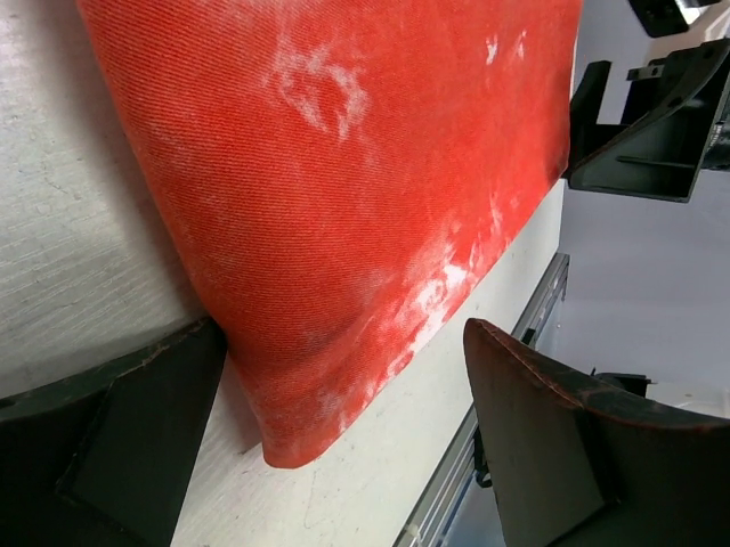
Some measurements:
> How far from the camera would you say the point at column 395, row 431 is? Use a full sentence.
The z-distance from the camera to the point at column 395, row 431 is 29.7 centimeters.
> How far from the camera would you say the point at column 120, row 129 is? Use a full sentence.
The z-distance from the camera to the point at column 120, row 129 is 11.2 centimeters.
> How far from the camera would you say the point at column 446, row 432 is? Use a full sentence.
The z-distance from the camera to the point at column 446, row 432 is 39.2 centimeters.
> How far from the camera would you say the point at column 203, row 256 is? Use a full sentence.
The z-distance from the camera to the point at column 203, row 256 is 12.2 centimeters.
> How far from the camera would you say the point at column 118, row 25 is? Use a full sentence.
The z-distance from the camera to the point at column 118, row 25 is 9.1 centimeters.
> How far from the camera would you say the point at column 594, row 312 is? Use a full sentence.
The z-distance from the camera to the point at column 594, row 312 is 75.6 centimeters.
